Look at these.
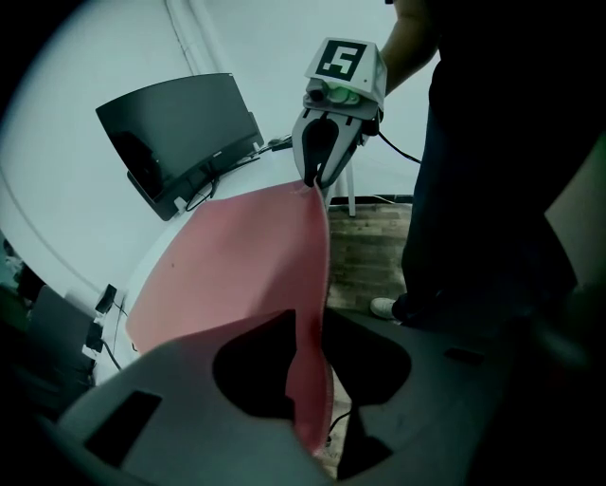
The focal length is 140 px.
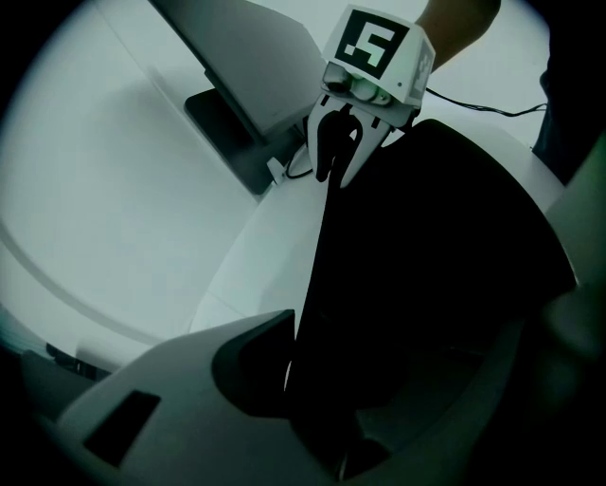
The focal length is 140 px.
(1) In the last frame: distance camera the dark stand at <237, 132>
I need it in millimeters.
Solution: 220 mm.
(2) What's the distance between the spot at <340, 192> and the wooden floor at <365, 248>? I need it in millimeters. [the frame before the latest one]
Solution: 583 mm.
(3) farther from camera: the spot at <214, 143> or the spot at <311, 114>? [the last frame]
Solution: The spot at <214, 143>.
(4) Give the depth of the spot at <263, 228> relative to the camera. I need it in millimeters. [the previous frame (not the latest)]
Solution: 220 mm.
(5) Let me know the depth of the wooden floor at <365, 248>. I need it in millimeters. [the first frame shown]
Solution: 1019 mm.
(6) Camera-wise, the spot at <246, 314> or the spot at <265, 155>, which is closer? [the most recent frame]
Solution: The spot at <246, 314>.
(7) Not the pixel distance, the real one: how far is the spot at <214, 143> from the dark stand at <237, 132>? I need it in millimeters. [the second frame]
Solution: 53 mm.
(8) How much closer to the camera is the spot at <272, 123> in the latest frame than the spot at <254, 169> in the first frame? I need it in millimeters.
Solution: 326 mm.
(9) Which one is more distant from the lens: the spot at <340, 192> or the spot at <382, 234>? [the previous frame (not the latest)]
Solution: The spot at <340, 192>.
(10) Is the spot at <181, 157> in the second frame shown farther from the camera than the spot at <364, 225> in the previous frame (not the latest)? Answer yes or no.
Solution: No.
